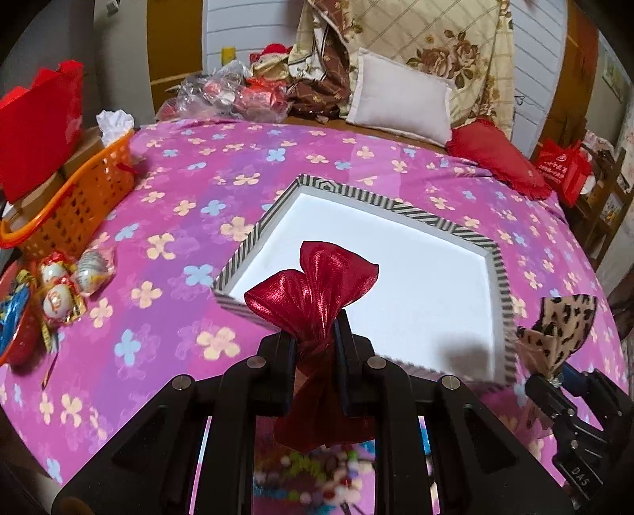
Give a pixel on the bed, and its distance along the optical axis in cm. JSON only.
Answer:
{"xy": [197, 190], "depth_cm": 37.7}

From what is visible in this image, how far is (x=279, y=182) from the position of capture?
406 millimetres

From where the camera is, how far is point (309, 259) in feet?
0.401

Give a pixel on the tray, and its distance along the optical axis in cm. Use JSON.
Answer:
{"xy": [396, 205], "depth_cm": 33.5}

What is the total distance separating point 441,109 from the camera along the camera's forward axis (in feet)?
2.381

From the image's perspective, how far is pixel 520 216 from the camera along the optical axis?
0.448 metres

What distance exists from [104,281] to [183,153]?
1.162 feet

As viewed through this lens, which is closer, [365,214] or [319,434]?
[319,434]

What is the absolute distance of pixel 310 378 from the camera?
0.326 ft

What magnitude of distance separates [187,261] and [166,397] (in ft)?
0.837

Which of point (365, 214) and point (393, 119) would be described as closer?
point (365, 214)

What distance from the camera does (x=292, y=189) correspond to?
0.342 m

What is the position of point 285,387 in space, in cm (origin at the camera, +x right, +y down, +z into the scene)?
(-0.9, 4.0, 6.9)

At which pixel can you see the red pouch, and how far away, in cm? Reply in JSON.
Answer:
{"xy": [317, 285], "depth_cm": 11.4}

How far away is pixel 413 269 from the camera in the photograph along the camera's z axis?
11.79 inches

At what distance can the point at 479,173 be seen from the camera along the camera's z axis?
53.3 centimetres

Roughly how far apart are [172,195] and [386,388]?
0.433 metres

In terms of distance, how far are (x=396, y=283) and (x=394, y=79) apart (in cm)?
86.3

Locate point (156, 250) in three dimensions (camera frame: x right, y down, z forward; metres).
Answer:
(-0.210, -0.011, 0.280)

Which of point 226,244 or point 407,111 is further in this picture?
point 407,111
